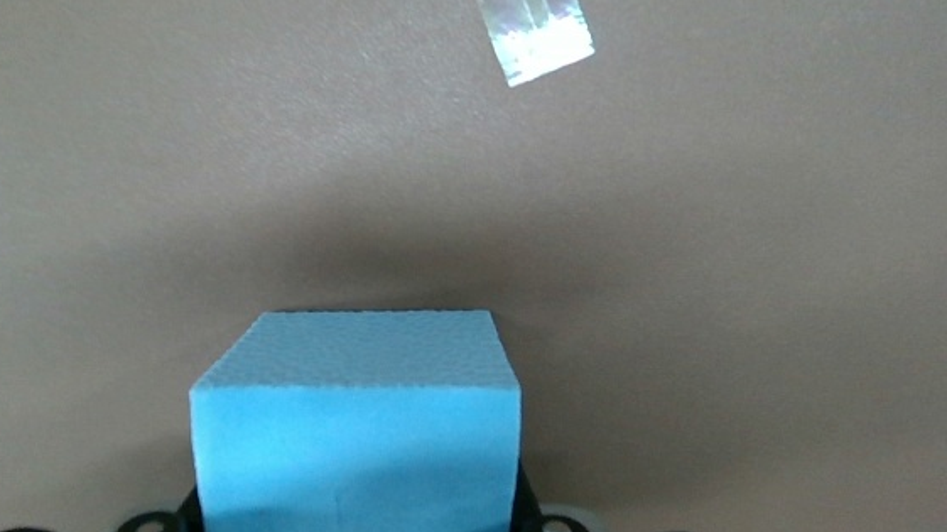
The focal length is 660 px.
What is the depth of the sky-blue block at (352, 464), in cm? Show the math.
Real size ≈ 5.7 cm
Edges: (196, 464), (517, 464)
Size in pixels = 517 - 196 = 321 px
Depth = focal length × real size / size in pixels = 660 × 5.7 / 321 = 11.7 cm
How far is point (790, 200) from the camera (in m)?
0.16
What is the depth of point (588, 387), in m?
0.17
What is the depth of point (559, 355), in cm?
16.6
